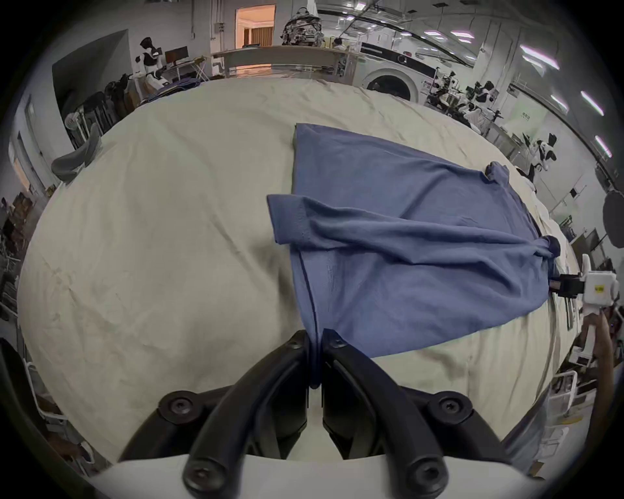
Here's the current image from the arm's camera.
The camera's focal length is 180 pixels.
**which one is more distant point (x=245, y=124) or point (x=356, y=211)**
point (x=245, y=124)

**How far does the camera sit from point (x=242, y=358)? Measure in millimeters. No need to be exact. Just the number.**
113

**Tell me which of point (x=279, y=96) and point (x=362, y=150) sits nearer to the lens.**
point (x=362, y=150)

